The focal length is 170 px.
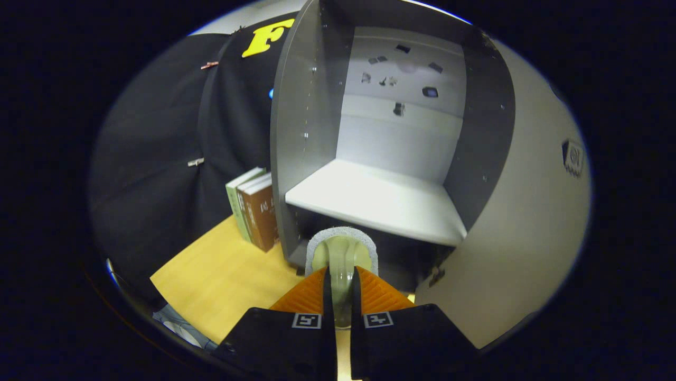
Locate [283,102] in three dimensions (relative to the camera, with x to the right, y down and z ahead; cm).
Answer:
(-9.6, -17.7, 23.1)

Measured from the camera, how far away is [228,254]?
47.7 cm

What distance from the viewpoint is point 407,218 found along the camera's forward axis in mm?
300

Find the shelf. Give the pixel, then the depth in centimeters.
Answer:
(379, 198), 35.5 centimeters

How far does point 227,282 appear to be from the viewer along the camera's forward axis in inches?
14.96

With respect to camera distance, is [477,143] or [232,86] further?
[232,86]

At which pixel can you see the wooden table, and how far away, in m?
(222, 274), 0.399 m

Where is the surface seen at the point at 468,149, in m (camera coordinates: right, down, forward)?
(0.307, -0.133, 0.323)

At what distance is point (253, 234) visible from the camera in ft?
1.598

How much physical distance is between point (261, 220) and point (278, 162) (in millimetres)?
256

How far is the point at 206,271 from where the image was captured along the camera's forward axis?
1.268 feet

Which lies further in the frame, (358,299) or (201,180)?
(201,180)

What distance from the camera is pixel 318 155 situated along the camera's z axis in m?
0.418

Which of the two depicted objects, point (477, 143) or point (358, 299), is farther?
point (477, 143)

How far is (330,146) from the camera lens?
47.9 cm

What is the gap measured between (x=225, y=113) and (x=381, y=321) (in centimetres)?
104.1

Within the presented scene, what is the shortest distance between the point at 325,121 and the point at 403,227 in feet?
1.082

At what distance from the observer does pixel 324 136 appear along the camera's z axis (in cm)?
41.1

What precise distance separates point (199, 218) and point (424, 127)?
129.9cm
